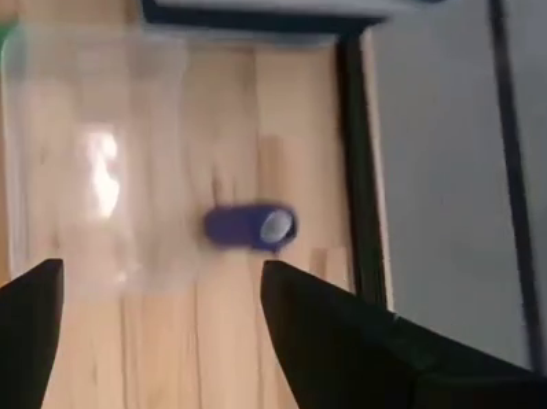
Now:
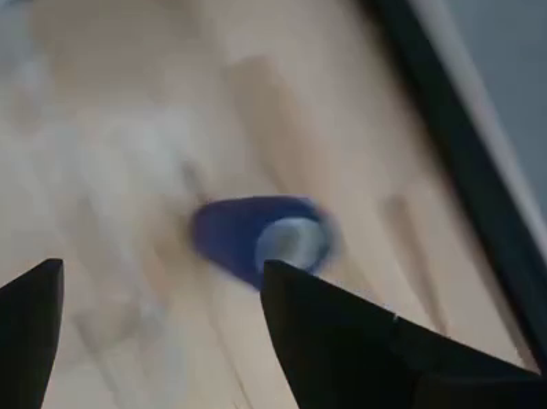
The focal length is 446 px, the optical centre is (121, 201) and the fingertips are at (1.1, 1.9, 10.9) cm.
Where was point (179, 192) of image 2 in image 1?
[207, 197]
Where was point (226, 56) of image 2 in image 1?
[260, 130]
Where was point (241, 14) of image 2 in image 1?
[276, 110]
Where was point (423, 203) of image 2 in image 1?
[335, 261]
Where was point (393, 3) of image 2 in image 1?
[356, 137]
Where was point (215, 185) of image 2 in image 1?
[227, 199]
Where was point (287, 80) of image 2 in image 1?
[288, 157]
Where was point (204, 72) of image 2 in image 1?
[245, 133]
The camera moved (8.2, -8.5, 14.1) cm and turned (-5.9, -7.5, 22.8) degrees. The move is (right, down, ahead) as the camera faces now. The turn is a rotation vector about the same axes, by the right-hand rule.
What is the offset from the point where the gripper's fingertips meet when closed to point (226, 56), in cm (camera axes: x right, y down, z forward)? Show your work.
Match in image 1: (260, 130)
Lens distortion: small
Corrected for the turn = (260, 130) rotated by (5.9, 7.5, -22.8) degrees = (279, 14)
Disparity in x = 279 − 226 = 53 px
Pixels from centre = 279 − 121 = 158 px
Depth = (focal length × move right − pixels from centre × move ahead) ÷ disparity = (446 × 8.2 − 158 × 14.1) ÷ 53 = (3657.2 − 2227.8) ÷ 53 = 1429.4 ÷ 53 = 27.0 cm
Right of the camera = (x − centre x) × depth ÷ focal length = (226 − 121) × 27.0 ÷ 446 = 6.4 cm
Down from the camera = (y − centre y) × depth ÷ focal length = (56 − 201) × 27.0 ÷ 446 = -8.8 cm
From the fingertips = (right, down, depth) − fingertips = (6.4, -8.8, 27.0) − (1.1, 1.9, 10.9) = (5.3, -10.7, 16.1) cm
Between the fingers? no
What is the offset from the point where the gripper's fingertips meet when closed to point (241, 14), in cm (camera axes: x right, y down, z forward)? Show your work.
Match in image 1: (276, 110)
Lens distortion: small
Corrected for the turn = (276, 110) rotated by (5.9, 7.5, -22.8) degrees = (288, -14)
Disparity in x = 288 − 241 = 47 px
Pixels from centre = 288 − 121 = 167 px
Depth = (focal length × move right − pixels from centre × move ahead) ÷ disparity = (446 × 8.2 − 167 × 14.1) ÷ 47 = (3657.2 − 2354.7) ÷ 47 = 1302.5 ÷ 47 = 27.7 cm
Right of the camera = (x − centre x) × depth ÷ focal length = (241 − 121) × 27.7 ÷ 446 = 7.5 cm
Down from the camera = (y − centre y) × depth ÷ focal length = (14 − 201) × 27.7 ÷ 446 = -11.6 cm
From the fingertips = (right, down, depth) − fingertips = (7.5, -11.6, 27.7) − (1.1, 1.9, 10.9) = (6.4, -13.5, 16.8) cm
Between the fingers? no
